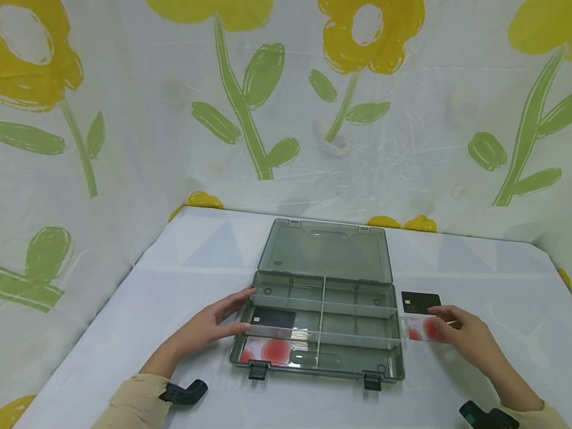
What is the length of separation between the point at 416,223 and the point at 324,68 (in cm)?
48.7

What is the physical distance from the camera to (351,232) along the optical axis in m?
0.73

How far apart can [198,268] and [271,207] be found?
0.856 feet

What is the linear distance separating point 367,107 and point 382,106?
3.1cm

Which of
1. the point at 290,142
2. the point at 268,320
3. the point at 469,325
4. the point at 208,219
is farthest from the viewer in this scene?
the point at 208,219

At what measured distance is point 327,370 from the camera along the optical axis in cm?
49.3

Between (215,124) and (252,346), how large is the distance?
0.52 metres

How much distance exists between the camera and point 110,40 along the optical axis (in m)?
0.49

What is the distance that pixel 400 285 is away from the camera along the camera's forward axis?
62.0cm

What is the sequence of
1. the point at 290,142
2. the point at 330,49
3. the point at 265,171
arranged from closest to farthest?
the point at 330,49, the point at 290,142, the point at 265,171

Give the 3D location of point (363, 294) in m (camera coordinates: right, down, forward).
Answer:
(0.169, 0.195, 0.597)

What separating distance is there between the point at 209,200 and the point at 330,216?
1.129ft

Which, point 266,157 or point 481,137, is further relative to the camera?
point 266,157

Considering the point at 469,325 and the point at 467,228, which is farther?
the point at 467,228

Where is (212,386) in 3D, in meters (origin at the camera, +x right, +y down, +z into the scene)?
(-0.122, 0.323, 0.493)

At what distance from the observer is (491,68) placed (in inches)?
18.03

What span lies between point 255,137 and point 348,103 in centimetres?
22.5

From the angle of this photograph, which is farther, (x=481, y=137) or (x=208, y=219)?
(x=208, y=219)

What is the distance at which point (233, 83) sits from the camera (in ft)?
1.90

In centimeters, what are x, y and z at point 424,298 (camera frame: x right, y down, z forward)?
(30.7, 20.7, 58.7)

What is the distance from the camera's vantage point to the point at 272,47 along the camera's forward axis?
1.683ft

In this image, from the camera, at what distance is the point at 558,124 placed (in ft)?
1.58

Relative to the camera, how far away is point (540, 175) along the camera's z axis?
0.56m
